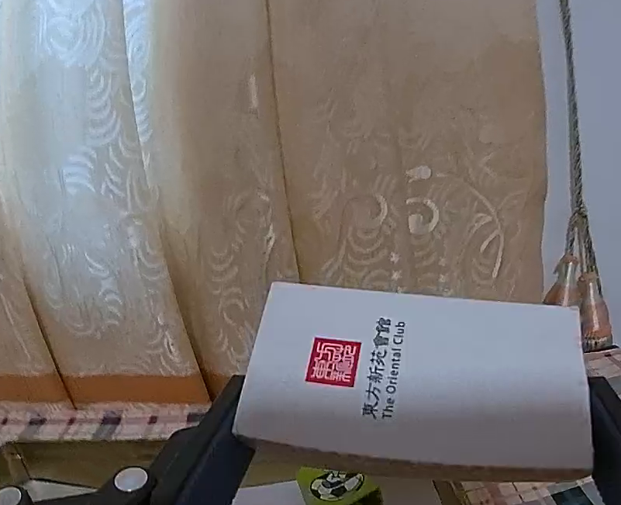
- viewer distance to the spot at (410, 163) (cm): 34.2
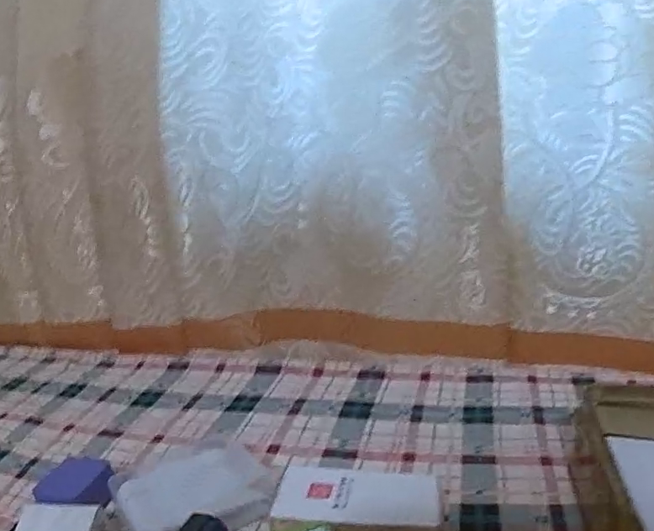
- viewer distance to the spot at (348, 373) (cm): 40.4
